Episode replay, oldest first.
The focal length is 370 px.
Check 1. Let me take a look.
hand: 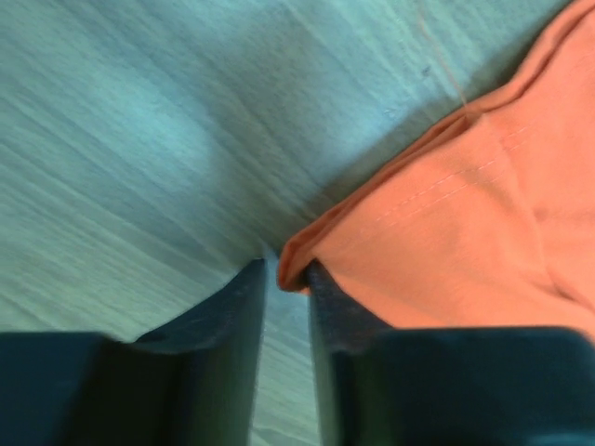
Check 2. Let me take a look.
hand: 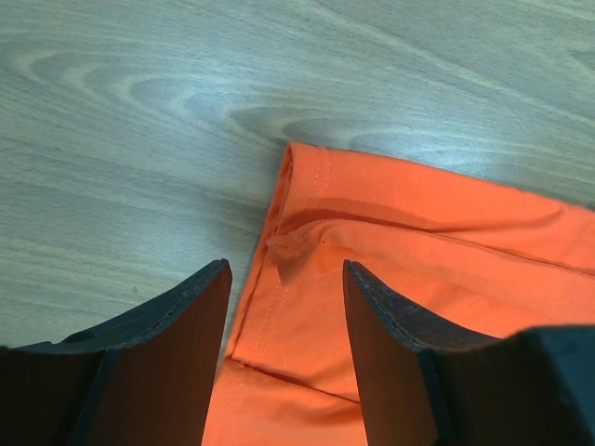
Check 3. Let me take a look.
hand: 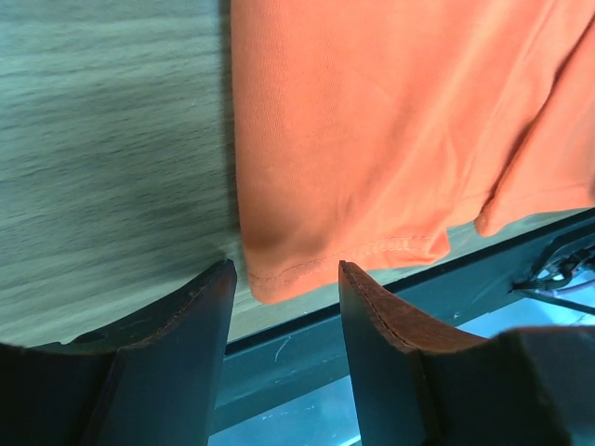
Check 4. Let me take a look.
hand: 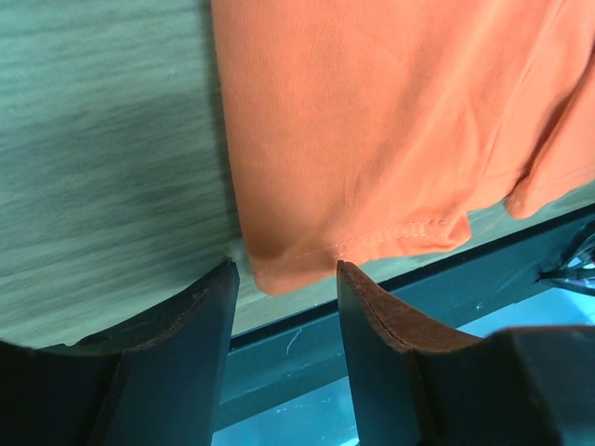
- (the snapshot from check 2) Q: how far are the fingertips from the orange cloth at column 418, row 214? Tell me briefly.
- The fingertips are 9.3 cm from the orange cloth at column 418, row 214.
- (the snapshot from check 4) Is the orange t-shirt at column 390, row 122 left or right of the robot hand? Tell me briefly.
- For the orange t-shirt at column 390, row 122, it's right.
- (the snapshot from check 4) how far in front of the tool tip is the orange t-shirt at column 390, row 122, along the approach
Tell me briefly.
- The orange t-shirt at column 390, row 122 is 2.2 cm ahead.
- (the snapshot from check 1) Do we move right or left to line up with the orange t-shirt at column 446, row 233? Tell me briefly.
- From what I can see, right.
